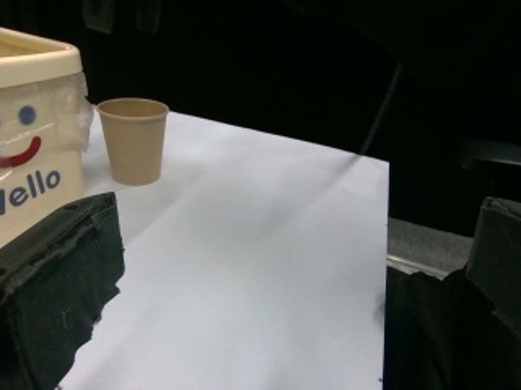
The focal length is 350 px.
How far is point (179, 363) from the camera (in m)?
0.21
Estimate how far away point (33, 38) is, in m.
0.30
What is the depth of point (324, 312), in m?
0.27
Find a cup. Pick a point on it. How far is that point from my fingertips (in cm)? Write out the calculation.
Where the fingertips would meet: at (294, 215), depth ≈ 11.2 cm
Cup: at (134, 158), depth ≈ 37.7 cm
Ahead = object depth - fingertip depth = 37.7 - 11.2 = 26.5 cm
Right of the fingertips ≈ -14.6 cm
Down from the fingertips ≈ -4.5 cm
Total distance = √(ahead² + right² + down²) = √(26.5² + (-14.6)² + (-4.5)²) = 30.6 cm
